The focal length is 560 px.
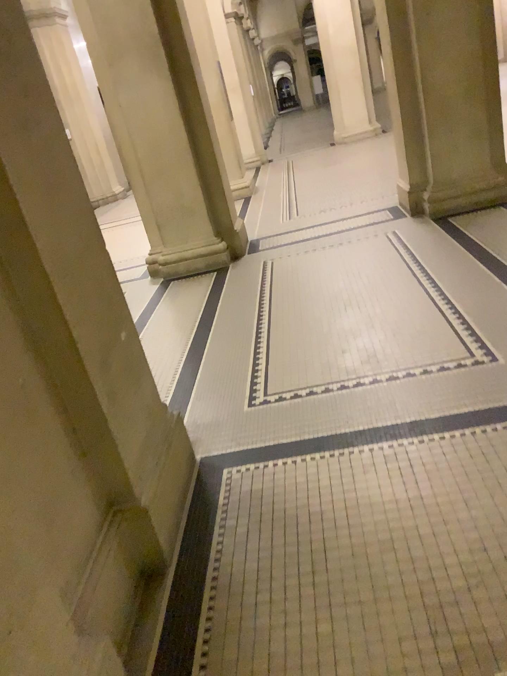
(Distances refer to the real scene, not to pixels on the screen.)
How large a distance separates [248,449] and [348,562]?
0.81m

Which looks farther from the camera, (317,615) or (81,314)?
(81,314)

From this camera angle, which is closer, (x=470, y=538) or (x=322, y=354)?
(x=470, y=538)

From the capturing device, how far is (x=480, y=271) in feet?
12.3

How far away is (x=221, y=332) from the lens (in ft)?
12.6

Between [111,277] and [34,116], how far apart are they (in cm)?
62

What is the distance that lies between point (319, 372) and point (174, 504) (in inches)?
44.4

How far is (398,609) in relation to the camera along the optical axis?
1.56m

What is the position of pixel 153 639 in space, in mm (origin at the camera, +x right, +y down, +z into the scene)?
(-294, 914, 1659)

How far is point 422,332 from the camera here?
10.2 ft

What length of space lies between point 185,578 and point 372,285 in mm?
2653

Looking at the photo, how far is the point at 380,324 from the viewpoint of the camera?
10.9 feet

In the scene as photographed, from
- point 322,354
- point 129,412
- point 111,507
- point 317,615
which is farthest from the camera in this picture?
point 322,354

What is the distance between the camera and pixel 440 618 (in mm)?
1508

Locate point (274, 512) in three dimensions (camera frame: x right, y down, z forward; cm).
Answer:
(8, 67, 205)

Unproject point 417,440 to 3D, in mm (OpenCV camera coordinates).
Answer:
(664, 444, 2250)

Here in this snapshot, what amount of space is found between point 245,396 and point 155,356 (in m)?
0.98

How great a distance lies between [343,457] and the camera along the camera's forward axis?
2.26 m

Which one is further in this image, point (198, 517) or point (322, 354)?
point (322, 354)

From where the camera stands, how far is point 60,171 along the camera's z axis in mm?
1806

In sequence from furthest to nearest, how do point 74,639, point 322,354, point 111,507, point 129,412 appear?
point 322,354, point 129,412, point 111,507, point 74,639

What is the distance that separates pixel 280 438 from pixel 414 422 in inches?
23.0

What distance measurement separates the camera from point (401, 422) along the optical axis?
2395 millimetres
